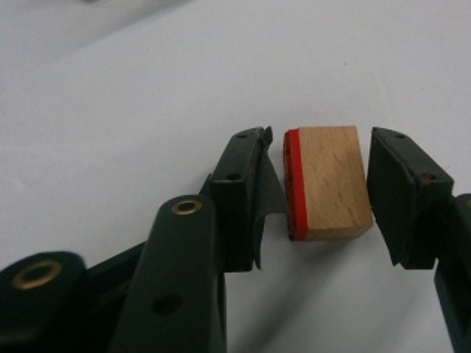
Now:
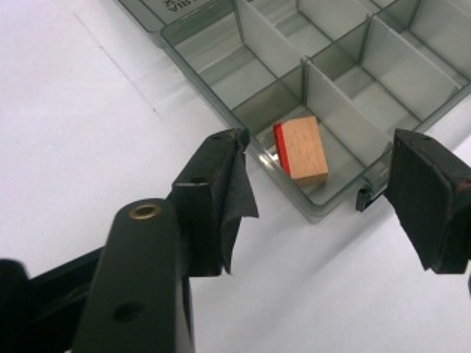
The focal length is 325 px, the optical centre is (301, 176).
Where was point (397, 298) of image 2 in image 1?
[186, 76]
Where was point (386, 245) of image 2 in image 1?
[183, 27]
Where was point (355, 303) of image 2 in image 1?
[128, 80]
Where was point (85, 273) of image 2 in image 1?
on the gripper
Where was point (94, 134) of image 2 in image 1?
out of view
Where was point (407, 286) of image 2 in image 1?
[203, 65]
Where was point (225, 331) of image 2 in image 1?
out of view
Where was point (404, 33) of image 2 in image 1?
out of view
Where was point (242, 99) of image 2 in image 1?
out of view
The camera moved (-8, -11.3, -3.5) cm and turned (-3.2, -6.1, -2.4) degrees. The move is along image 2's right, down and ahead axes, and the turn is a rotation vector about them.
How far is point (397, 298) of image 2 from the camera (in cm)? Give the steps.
In image 1: (186, 76)
Lens distortion: small
Without the rotation = (186, 76) rotated by (3.2, 6.1, 2.4) degrees = (226, 55)
Disparity in y = 55 − 298 = -243 px
Pixels from centre = 55 − 176 = -121 px
Depth = (focal length × move down − pixels from centre × move ahead) / disparity = (325 × (-11.3) − (-121) × (-3.5)) / (-243) = (-3672.5 − 423.5) / (-243) = -4096 / (-243) = 16.9 cm
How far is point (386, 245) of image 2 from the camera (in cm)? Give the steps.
In image 1: (183, 27)
Lens distortion: small
Without the rotation = (183, 27) rotated by (3.2, 6.1, 2.4) degrees = (225, 5)
Disparity in y = 5 − 245 = -240 px
Pixels from centre = 5 − 176 = -171 px
Depth = (focal length × move down − pixels from centre × move ahead) / disparity = (325 × (-11.3) − (-171) × (-3.5)) / (-240) = (-3672.5 − 598.5) / (-240) = -4271 / (-240) = 17.8 cm
